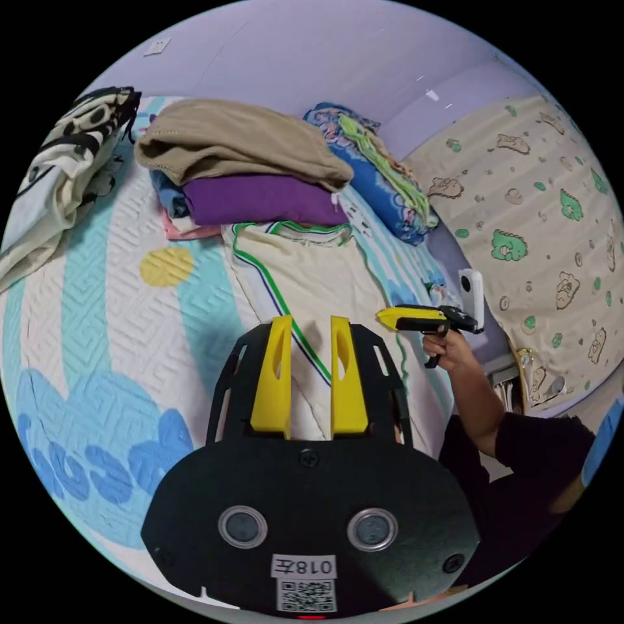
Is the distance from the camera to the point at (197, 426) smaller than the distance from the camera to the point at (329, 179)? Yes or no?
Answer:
Yes.
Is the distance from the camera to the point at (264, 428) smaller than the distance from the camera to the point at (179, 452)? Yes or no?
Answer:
Yes.
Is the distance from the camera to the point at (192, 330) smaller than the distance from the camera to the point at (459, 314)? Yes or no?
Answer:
Yes.
